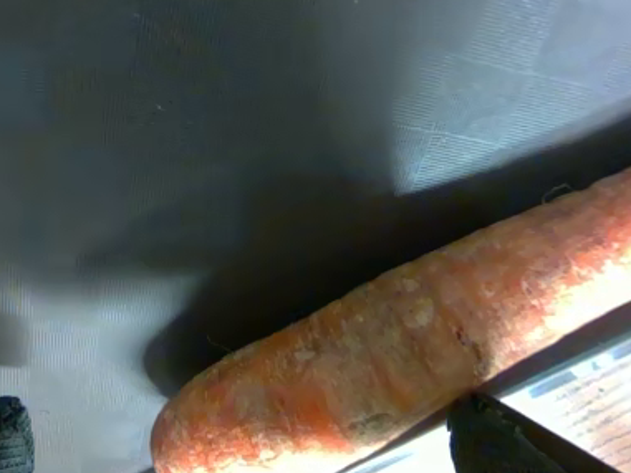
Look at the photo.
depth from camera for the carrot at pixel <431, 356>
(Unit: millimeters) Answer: 89 millimeters
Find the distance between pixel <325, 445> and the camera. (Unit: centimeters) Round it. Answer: 9 centimeters
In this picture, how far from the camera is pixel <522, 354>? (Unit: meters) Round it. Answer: 0.09 meters
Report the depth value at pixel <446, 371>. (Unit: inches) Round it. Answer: 4 inches
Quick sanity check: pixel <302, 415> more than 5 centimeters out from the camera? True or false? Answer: True
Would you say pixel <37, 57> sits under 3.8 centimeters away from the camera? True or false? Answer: False
